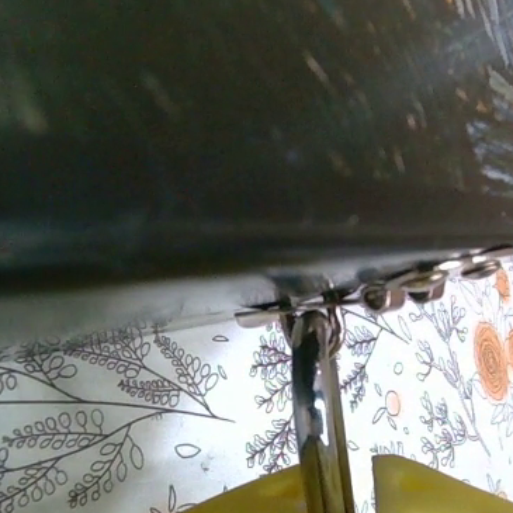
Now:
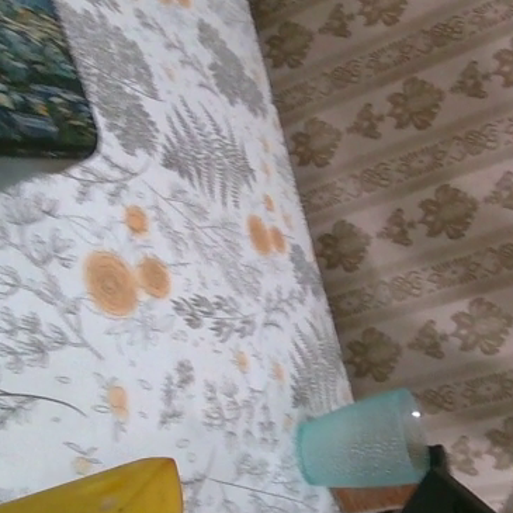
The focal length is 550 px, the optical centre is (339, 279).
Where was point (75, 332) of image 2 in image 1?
[471, 422]
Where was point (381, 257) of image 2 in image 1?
out of view
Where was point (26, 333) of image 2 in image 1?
[439, 424]
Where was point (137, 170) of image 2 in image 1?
hidden
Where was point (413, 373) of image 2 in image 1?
out of view
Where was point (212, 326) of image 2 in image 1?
out of view
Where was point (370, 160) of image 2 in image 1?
out of view
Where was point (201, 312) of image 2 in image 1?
out of view
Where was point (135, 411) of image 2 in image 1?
out of view
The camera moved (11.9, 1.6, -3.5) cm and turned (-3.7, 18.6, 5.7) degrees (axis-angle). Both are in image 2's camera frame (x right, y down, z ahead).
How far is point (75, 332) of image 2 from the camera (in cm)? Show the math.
Same point in image 1: (471, 422)
Lens distortion: small
With the camera's turn undone = (471, 422) rotated by (3.7, -18.6, -5.7) degrees = (301, 377)
Disparity in x = 301 - 75 = 226 px
Pixels from centre = 301 - 339 = -38 px
Depth = (focal length * move right - pixels from centre * move ahead) / disparity = (550 * 11.9 - (-38) * (-3.5)) / 226 = (6545 - 133) / 226 = 6412 / 226 = 28.4 cm
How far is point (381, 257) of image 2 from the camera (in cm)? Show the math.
Same point in image 1: out of view, so can't triangulate
Estimated depth: about 67.8 cm
